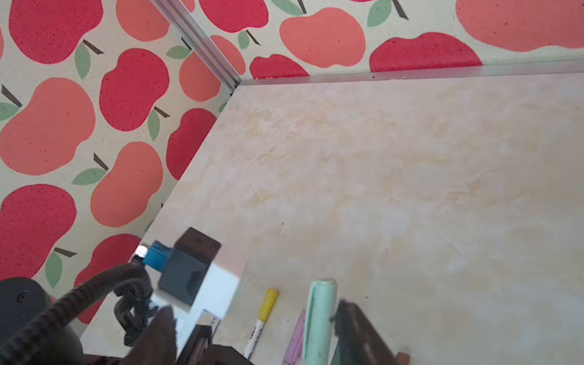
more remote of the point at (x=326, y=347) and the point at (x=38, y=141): The point at (x=38, y=141).
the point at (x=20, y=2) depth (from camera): 55.7 cm.
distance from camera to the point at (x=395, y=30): 57.2 cm.
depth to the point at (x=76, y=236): 71.2 cm.
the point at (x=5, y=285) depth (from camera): 20.6 cm.
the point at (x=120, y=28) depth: 70.1 cm.
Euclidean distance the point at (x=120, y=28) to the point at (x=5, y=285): 65.3 cm.
